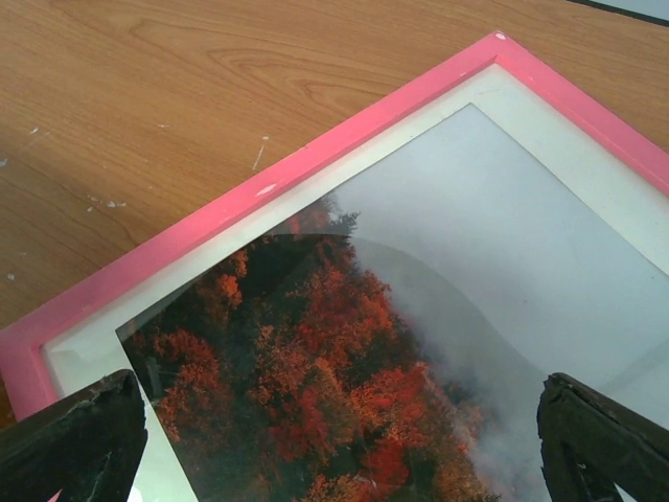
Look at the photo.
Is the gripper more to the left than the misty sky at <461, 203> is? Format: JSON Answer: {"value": true}
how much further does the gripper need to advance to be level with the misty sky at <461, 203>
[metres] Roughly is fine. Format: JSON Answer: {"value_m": 0.20}
